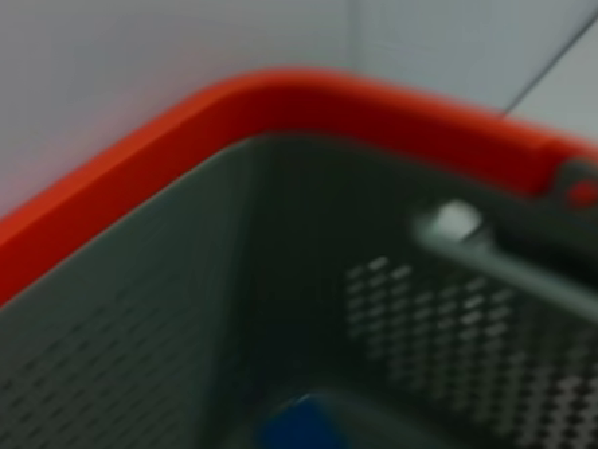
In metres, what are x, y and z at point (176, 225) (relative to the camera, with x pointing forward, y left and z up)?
(0.294, 0.044, 0.000)

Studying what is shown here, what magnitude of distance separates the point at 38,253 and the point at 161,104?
0.068 meters

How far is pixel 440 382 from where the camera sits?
362mm

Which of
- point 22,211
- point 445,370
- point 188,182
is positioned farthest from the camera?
point 445,370

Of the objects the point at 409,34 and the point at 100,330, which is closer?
the point at 100,330

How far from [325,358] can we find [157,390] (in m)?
0.094

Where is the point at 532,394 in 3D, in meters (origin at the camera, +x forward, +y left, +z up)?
(0.333, -0.092, -0.067)

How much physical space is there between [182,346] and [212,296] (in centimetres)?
2.3

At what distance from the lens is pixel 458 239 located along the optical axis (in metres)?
0.305

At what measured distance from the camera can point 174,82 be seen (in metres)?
0.283

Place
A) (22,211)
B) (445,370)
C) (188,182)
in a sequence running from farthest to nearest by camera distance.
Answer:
(445,370)
(188,182)
(22,211)

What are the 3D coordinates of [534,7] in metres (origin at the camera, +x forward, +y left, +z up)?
(0.512, -0.145, 0.134)

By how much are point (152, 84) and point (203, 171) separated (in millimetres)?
36

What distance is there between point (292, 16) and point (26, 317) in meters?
0.154

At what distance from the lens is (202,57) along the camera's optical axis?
28.9 cm

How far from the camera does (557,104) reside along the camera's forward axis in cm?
54.6

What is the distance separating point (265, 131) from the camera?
0.297 meters

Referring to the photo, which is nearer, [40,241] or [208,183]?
[40,241]

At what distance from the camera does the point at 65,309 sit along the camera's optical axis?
0.268 m

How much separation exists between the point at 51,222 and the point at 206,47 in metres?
0.086

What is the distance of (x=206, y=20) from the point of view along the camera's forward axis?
28.4cm

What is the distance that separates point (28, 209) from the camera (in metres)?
0.248
